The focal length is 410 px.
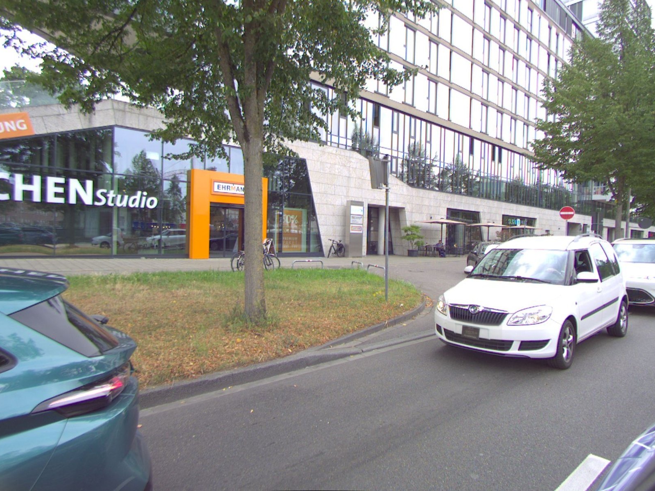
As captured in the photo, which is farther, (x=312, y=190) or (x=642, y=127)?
(x=312, y=190)

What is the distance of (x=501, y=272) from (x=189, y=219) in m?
15.5

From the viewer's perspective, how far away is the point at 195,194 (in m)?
18.5

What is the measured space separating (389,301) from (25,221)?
14153 mm

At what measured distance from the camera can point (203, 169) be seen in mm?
18681

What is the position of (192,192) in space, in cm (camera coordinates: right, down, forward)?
(-622, -234, 1856)

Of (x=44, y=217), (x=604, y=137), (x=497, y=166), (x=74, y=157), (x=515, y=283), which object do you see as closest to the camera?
(x=515, y=283)

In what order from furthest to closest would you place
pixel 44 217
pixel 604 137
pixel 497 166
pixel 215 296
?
pixel 497 166 > pixel 604 137 > pixel 44 217 > pixel 215 296

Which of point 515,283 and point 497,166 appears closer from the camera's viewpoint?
point 515,283

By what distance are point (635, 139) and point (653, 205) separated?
14.1 metres

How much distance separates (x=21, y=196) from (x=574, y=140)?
2473 centimetres

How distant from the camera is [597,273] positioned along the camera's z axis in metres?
5.34

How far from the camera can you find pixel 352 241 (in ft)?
81.6

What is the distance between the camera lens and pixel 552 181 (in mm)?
47815

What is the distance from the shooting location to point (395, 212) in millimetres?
30966

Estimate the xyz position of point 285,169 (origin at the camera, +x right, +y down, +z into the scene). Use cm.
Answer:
(-393, -675, 3727)

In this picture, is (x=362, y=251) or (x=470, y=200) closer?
(x=362, y=251)

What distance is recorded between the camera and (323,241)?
79.7 ft

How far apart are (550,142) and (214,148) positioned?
19504 millimetres

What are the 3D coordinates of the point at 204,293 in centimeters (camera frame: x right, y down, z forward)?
(-272, 102, 893)

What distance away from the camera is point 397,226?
3111 centimetres

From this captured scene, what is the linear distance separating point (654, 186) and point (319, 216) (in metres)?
19.7

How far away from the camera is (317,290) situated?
9757 millimetres
